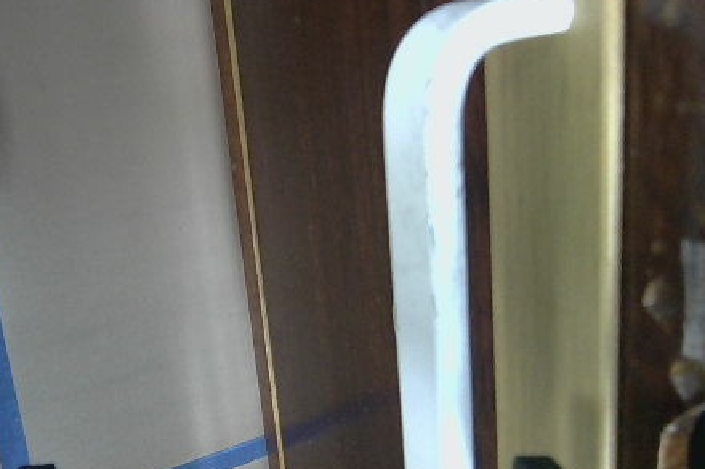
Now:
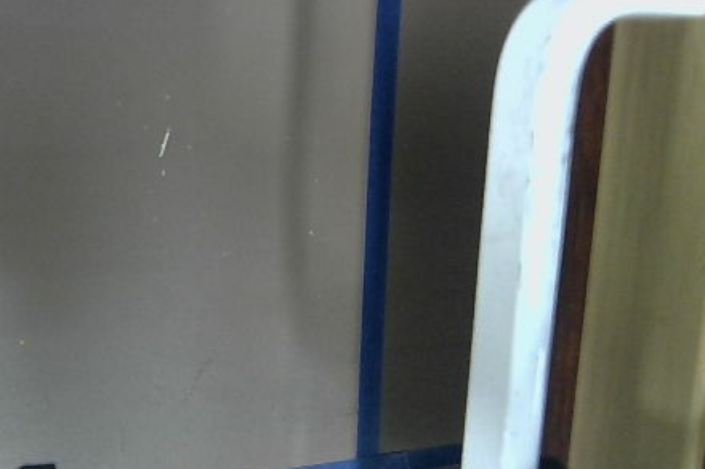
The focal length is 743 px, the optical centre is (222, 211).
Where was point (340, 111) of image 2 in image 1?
out of view
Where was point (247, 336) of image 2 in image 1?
out of view
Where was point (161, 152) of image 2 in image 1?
out of view
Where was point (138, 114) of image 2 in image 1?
out of view
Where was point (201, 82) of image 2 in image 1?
out of view
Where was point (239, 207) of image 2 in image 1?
out of view
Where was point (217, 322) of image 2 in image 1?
out of view
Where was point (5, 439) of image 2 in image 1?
out of view
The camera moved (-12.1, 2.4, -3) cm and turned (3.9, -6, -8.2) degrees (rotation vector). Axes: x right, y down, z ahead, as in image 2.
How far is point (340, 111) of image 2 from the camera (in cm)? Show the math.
Match in image 1: out of view, so can't triangulate
Estimated depth ≈ 27.4 cm
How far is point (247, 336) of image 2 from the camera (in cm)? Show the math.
Match in image 1: out of view, so can't triangulate
Estimated depth ≈ 28.0 cm
